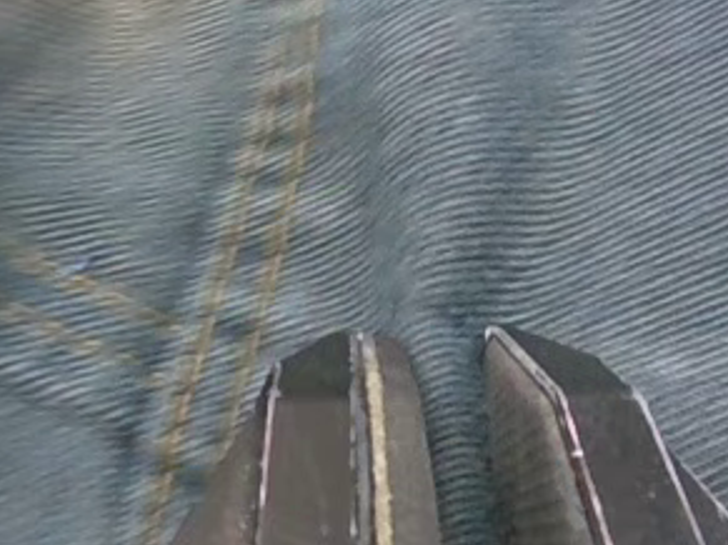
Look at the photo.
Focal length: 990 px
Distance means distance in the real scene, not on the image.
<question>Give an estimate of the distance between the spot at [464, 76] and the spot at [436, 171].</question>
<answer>approx. 1.2 centimetres</answer>
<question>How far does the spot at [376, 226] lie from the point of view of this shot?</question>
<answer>approx. 11.2 centimetres</answer>
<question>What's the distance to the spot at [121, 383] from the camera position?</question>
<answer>approx. 10.7 centimetres</answer>
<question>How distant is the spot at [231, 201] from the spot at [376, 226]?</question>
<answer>approx. 1.8 centimetres</answer>
